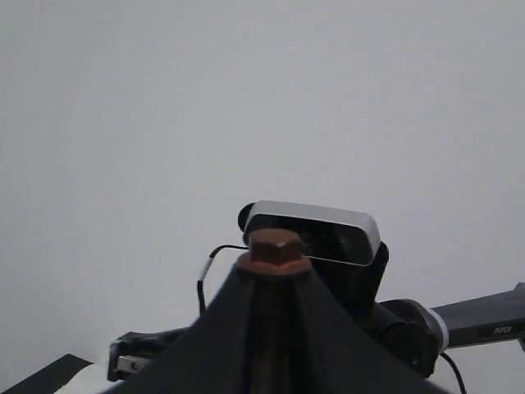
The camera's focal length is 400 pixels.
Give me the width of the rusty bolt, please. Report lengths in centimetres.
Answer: 1.5 centimeters
